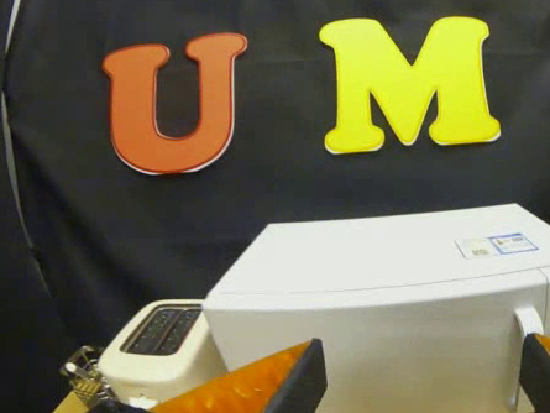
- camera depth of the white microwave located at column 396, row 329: 32 centimetres
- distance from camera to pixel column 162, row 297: 80 centimetres
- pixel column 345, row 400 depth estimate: 37 centimetres
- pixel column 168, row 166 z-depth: 75 centimetres
